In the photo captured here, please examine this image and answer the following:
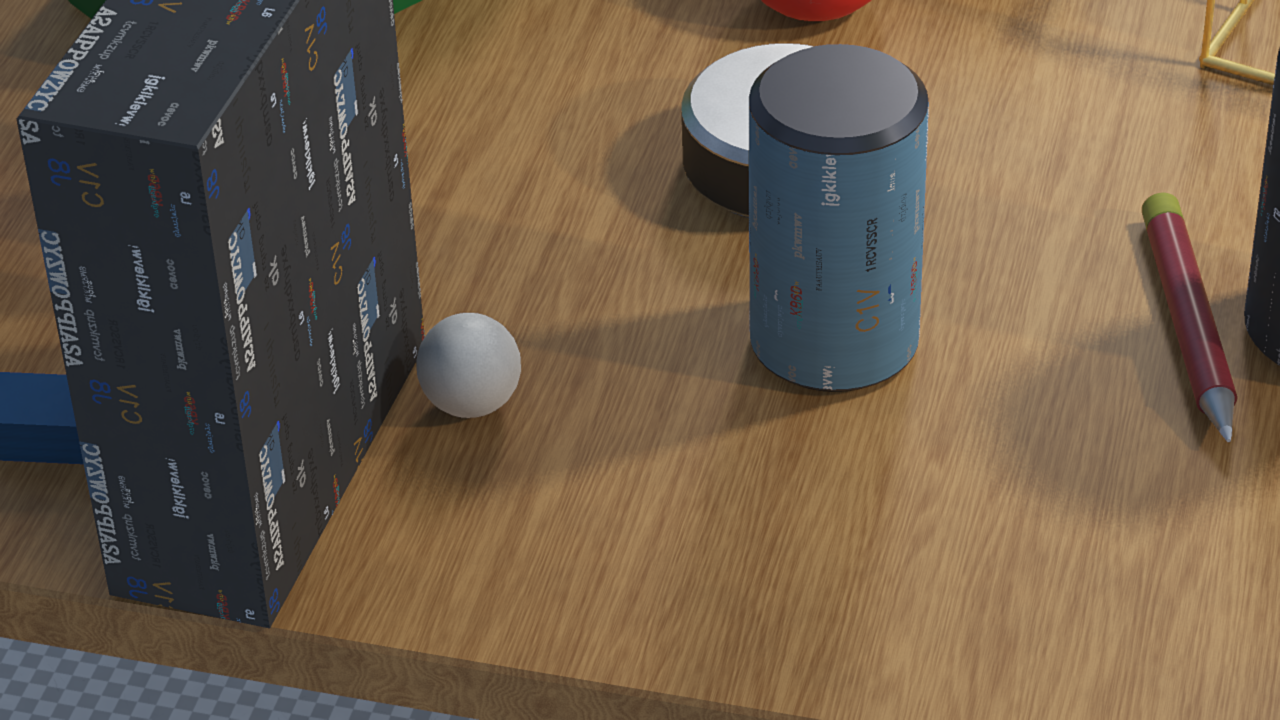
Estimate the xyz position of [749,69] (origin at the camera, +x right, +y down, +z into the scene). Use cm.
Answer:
(4.6, -12.1, 130.8)

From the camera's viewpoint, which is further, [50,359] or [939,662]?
[50,359]

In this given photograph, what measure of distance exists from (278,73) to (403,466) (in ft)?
0.666

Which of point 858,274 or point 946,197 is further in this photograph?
point 946,197

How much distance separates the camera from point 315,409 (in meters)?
1.122

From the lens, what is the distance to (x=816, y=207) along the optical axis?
3.750ft

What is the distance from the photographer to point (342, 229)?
3.664 feet

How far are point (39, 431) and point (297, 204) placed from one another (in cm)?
17.3

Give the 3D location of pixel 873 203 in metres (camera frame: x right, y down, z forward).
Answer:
(0.085, -0.057, 1.143)

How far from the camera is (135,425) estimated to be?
106.9 centimetres

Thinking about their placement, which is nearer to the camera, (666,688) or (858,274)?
(666,688)

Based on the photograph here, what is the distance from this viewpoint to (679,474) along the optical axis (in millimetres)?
1173

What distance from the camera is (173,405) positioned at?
1056 mm

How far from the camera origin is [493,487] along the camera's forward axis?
3.840 feet

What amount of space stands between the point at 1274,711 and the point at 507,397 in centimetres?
31.0

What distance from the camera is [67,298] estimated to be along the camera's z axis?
1038 millimetres

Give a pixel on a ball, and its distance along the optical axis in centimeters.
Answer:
(468, 365), 117.3 centimeters

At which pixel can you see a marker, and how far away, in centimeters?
(1190, 311), 121.3 centimeters
